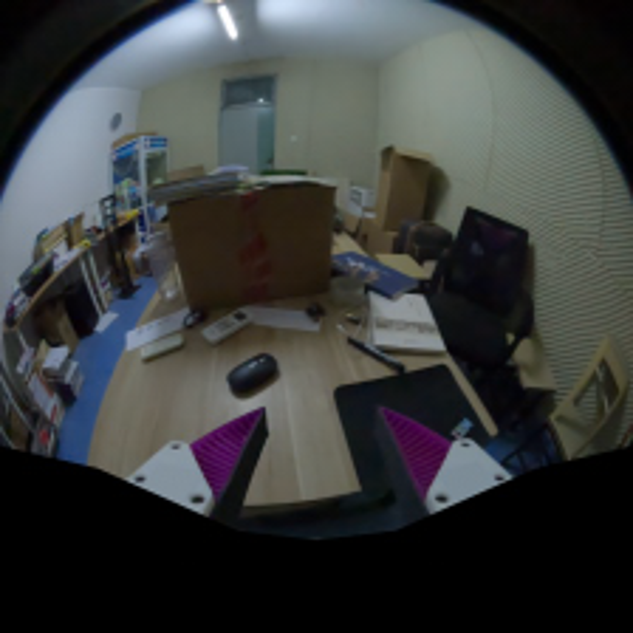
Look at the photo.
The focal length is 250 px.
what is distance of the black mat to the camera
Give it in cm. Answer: roughly 41.0 cm
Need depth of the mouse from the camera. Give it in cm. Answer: roughly 43.0 cm
